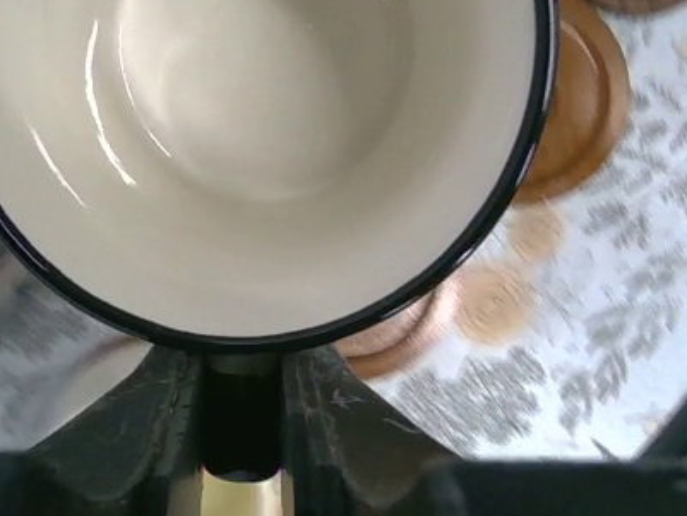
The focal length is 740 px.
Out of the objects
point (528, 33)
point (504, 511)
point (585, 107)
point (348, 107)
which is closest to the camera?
point (504, 511)

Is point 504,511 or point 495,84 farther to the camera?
point 495,84

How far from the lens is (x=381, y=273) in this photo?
0.369 ft

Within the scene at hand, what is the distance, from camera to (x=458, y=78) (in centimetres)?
11.1

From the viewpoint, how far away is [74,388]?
1.089 feet

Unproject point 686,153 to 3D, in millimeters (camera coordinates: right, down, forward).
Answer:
(171, -53, 388)

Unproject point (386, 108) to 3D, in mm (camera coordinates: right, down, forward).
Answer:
(7, -24, 121)

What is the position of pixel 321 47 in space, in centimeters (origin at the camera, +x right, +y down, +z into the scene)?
(-0.4, -3.5, 12.2)

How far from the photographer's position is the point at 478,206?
108 millimetres

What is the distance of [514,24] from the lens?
10.3 centimetres

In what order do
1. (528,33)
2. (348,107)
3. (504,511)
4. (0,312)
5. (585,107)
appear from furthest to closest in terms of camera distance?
(585,107) → (0,312) → (348,107) → (528,33) → (504,511)

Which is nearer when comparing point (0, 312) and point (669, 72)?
point (0, 312)

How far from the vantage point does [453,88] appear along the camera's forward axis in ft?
0.366

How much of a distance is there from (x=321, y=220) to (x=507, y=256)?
26.8cm

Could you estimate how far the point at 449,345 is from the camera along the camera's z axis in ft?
1.225

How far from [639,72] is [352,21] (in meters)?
0.305

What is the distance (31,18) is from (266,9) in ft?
0.124

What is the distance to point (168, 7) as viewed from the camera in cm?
11.8

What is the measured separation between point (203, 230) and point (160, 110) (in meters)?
0.022

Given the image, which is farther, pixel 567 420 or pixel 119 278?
pixel 567 420

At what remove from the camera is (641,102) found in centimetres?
38.3
